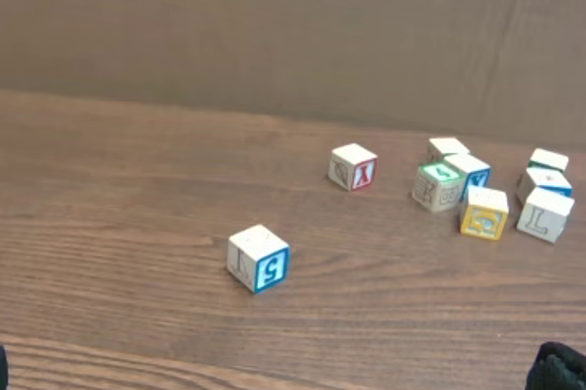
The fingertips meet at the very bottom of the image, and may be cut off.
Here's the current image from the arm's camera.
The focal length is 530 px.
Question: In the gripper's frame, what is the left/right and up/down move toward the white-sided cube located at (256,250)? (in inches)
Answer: right 0.3 inches / down 4.7 inches

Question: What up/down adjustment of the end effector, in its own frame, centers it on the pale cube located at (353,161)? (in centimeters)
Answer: down 11.4 centimeters

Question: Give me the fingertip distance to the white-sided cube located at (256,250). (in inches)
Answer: 10.0 inches

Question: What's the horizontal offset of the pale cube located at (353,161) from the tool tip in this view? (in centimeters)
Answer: right 9.5 centimeters

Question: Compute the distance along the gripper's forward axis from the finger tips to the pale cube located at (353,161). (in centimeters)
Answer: 35.8 centimeters

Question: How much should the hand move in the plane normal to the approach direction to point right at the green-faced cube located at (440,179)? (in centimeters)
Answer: right 16.4 centimeters / down 11.8 centimeters

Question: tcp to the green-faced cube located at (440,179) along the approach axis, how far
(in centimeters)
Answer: 33.0 centimeters

